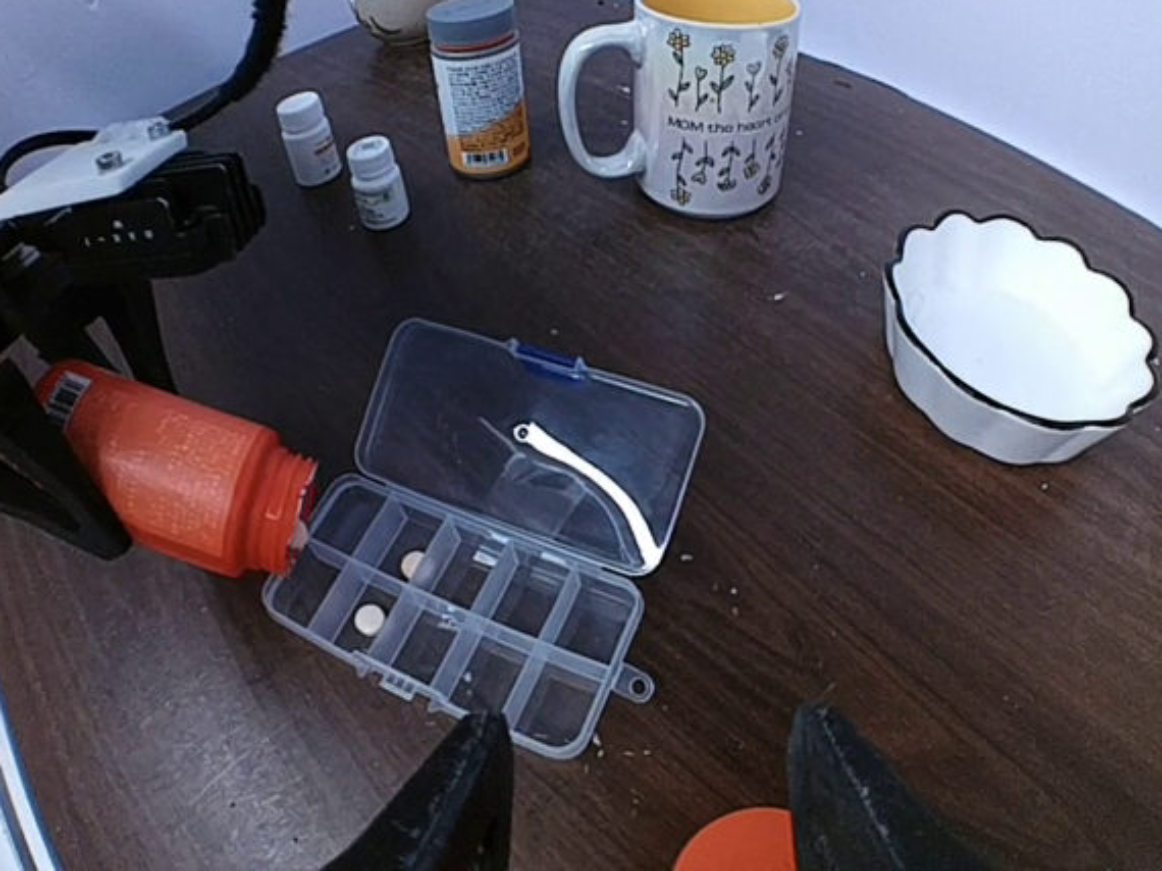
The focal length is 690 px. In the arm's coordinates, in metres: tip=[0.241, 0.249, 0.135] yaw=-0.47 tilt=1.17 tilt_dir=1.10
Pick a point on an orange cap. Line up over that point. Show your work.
Orange cap: at (747, 839)
Going straight down, the gripper lands at: (654, 831)
Offset right in the image ≈ 0.028 m
Offset up in the image ≈ -0.005 m
Image right, in the arm's axes = (cos(yaw), sin(yaw)) = (cos(-0.47), sin(-0.47)) = (0.892, -0.453)
Image up, in the arm's axes = (-sin(yaw), cos(yaw)) = (0.453, 0.892)
Move = offset right × image right + offset up × image up = 0.028 × (0.892, -0.453) + (-0.005) × (0.453, 0.892) = (0.023, -0.017) m
Goal = tip + move = (0.241, 0.249) + (0.023, -0.017) = (0.264, 0.232) m
Length of the move = √(0.023² + (-0.017)²) = 0.029 m
Lined up before the move (within 0.02 m)? 0.029 ≥ 0.02, so no
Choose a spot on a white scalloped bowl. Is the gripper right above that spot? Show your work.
White scalloped bowl: at (1020, 345)
Going straight down, the gripper lands at: (654, 831)
Offset right in the image ≈ 0.189 m
Offset up in the image ≈ 0.200 m
Image right, in the arm's axes = (cos(yaw), sin(yaw)) = (cos(-0.47), sin(-0.47)) = (0.892, -0.453)
Image up, in the arm's axes = (-sin(yaw), cos(yaw)) = (0.453, 0.892)
Move = offset right × image right + offset up × image up = 0.189 × (0.892, -0.453) + 0.200 × (0.453, 0.892) = (0.259, 0.093) m
Goal = tip + move = (0.241, 0.249) + (0.259, 0.093) = (0.500, 0.342) m
Length of the move = √(0.259² + 0.093²) = 0.275 m
Lined up (within 0.02 m)? 0.275 ≥ 0.02, so no
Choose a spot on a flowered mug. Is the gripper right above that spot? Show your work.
Flowered mug: at (706, 39)
Going straight down, the gripper lands at: (654, 831)
Offset right in the image ≈ 0.032 m
Offset up in the image ≈ 0.298 m
Image right, in the arm's axes = (cos(yaw), sin(yaw)) = (cos(-0.47), sin(-0.47)) = (0.892, -0.453)
Image up, in the arm's axes = (-sin(yaw), cos(yaw)) = (0.453, 0.892)
Move = offset right × image right + offset up × image up = 0.032 × (0.892, -0.453) + 0.298 × (0.453, 0.892) = (0.164, 0.251) m
Goal = tip + move = (0.241, 0.249) + (0.164, 0.251) = (0.405, 0.500) m
Length of the move = √(0.164² + 0.251²) = 0.300 m
Lined up (within 0.02 m)? 0.300 ≥ 0.02, so no
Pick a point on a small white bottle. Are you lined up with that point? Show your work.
Small white bottle: at (304, 125)
Going straight down, the gripper lands at: (654, 831)
Offset right in the image ≈ -0.216 m
Offset up in the image ≈ 0.363 m
Image right, in the arm's axes = (cos(yaw), sin(yaw)) = (cos(-0.47), sin(-0.47)) = (0.892, -0.453)
Image up, in the arm's axes = (-sin(yaw), cos(yaw)) = (0.453, 0.892)
Move = offset right × image right + offset up × image up = -0.216 × (0.892, -0.453) + 0.363 × (0.453, 0.892) = (-0.028, 0.422) m
Goal = tip + move = (0.241, 0.249) + (-0.028, 0.422) = (0.213, 0.671) m
Length of the move = √((-0.028)² + 0.422²) = 0.423 m
Lined up (within 0.02 m)? 0.423 ≥ 0.02, so no
